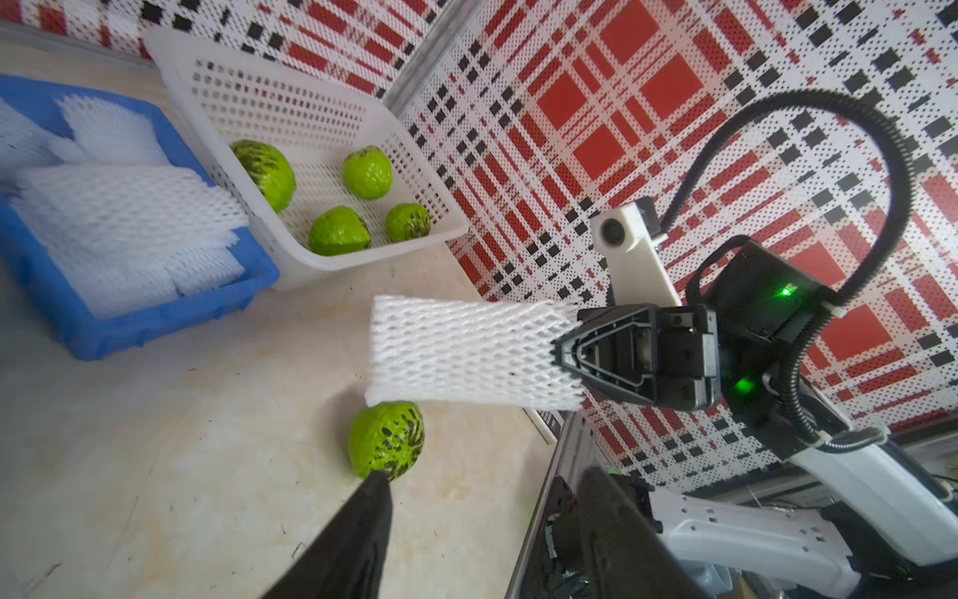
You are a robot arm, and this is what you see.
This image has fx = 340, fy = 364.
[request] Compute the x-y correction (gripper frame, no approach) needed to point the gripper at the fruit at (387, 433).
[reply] Left 0.088 m, down 0.156 m.
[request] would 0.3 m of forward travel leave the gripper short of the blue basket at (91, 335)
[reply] No.
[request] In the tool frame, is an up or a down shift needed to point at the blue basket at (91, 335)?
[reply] Down.
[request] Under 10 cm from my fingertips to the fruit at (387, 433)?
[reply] No.
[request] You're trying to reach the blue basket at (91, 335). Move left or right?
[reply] left
